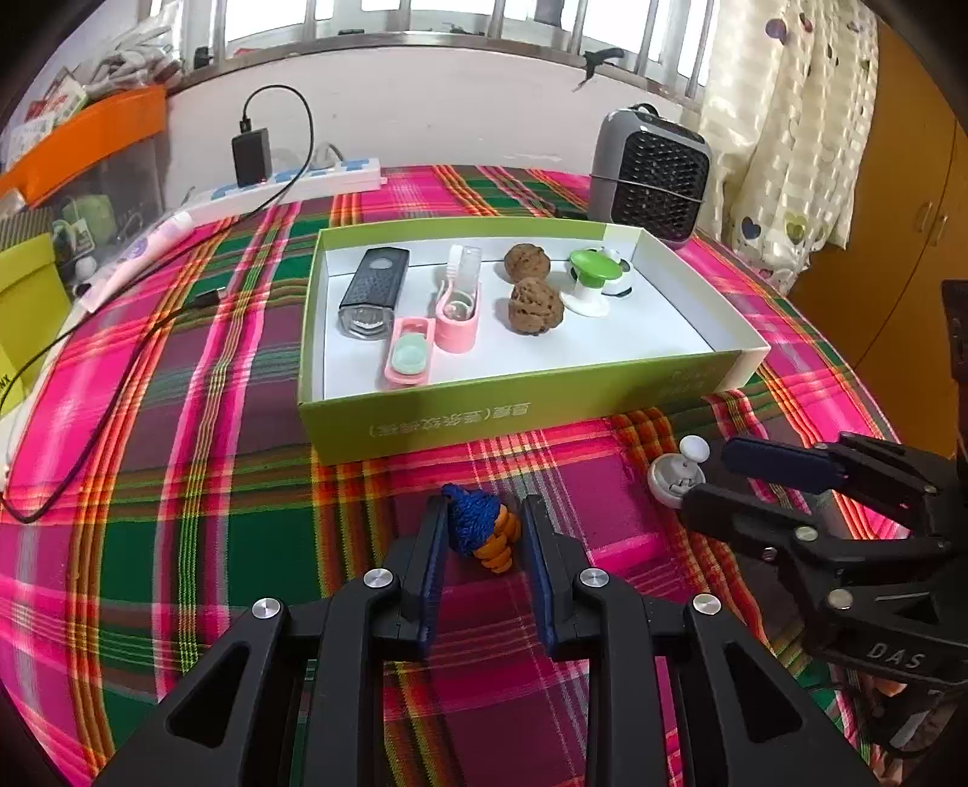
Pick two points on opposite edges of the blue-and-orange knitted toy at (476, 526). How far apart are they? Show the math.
Physical size ≈ 2.1 cm
Opposite edges: (469, 555), (486, 492)
Size in the image = √((486 − 469)² + (555 − 492)²) = 65 px
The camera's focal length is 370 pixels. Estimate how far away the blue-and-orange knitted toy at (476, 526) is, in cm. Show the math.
Distance from the camera = focal length × physical size ÷ size in the image = 370 × 2.1 ÷ 65 = 12.0 cm
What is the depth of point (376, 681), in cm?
5.5
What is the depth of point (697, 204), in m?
0.274
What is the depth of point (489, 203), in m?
0.340
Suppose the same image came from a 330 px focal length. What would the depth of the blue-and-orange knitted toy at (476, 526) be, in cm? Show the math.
Distance from the camera = focal length × physical size ÷ size in the image = 330 × 2.1 ÷ 65 = 10.7 cm
